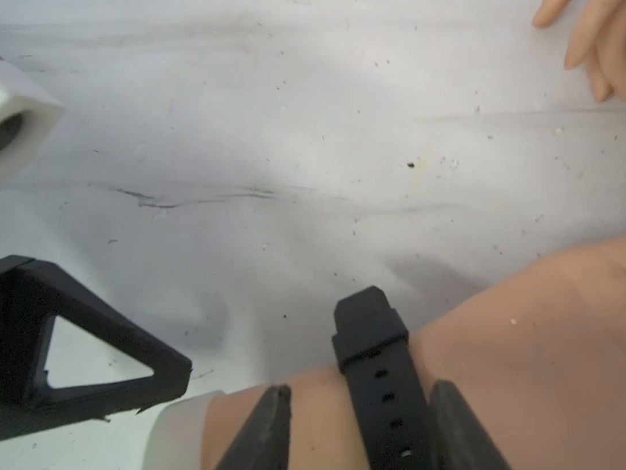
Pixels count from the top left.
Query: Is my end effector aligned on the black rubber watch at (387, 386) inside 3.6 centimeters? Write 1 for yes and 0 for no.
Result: 1
